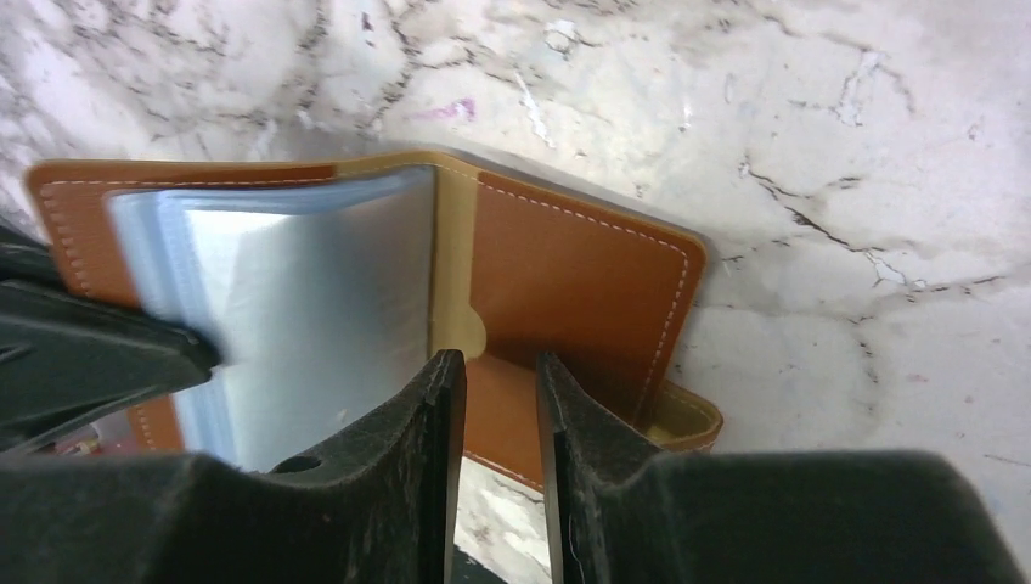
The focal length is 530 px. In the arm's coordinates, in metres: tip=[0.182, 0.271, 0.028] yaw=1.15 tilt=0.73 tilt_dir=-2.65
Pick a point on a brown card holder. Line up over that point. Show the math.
Brown card holder: pixel (567, 276)
Going straight down, the gripper lands at: (508, 356)
Offset right in the image ≈ 0.017 m
Offset up in the image ≈ 0.028 m
Image right, in the arm's axes = (cos(yaw), sin(yaw)) = (cos(1.15), sin(1.15)) = (0.408, 0.913)
Image up, in the arm's axes = (-sin(yaw), cos(yaw)) = (-0.913, 0.408)
Move = offset right * image right + offset up * image up = 0.017 * (0.408, 0.913) + 0.028 * (-0.913, 0.408) = (-0.019, 0.027) m
New position = tip + move = (0.182, 0.271) + (-0.019, 0.027) = (0.163, 0.298) m
Length of the move = sqrt((-0.019)^2 + 0.027^2) = 0.033 m
Lined up before the move (within 0.02 m)? 0.033 >= 0.02, so no
